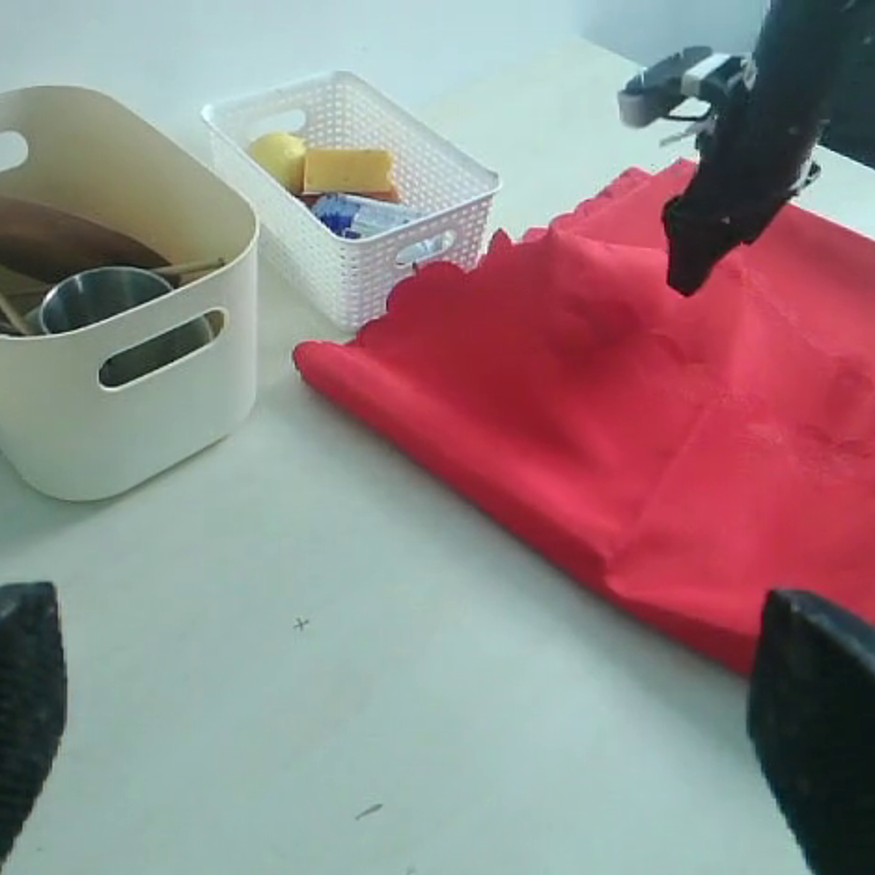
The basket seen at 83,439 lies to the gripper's left.
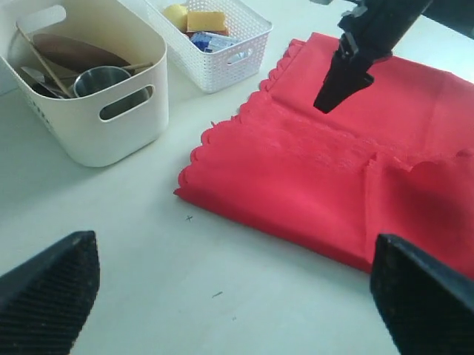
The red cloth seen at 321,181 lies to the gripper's right.
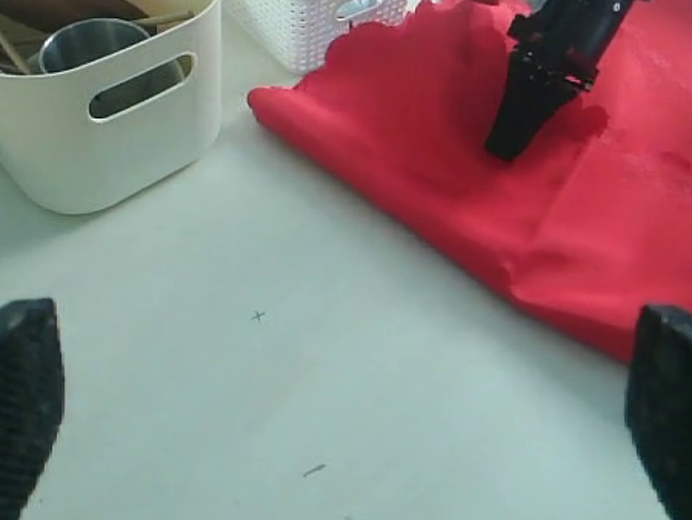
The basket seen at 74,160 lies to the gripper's left.
